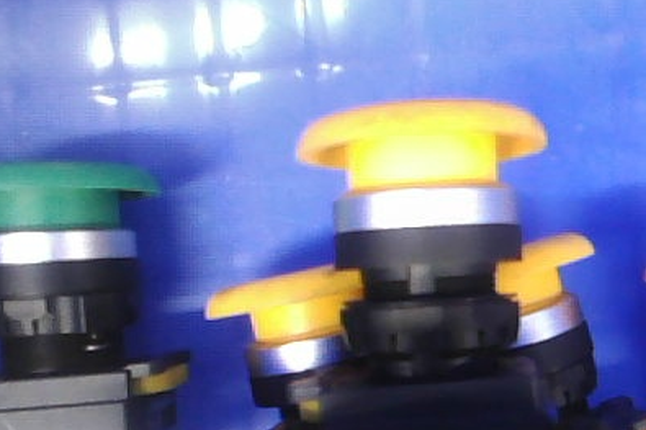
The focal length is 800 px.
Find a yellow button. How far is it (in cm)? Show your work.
Pixel: (408, 143)
Edges: (298, 150), (544, 137)
Apparent size = sqrt((544 - 298)^2 + (150 - 137)^2) = 246 px
Real size ≈ 3.9 cm
Depth = focal length * real size / apparent size = 800 * 3.9 / 246 = 12.7 cm
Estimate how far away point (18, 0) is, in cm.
17.6
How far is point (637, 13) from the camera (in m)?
0.177
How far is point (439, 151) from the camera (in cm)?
11.8
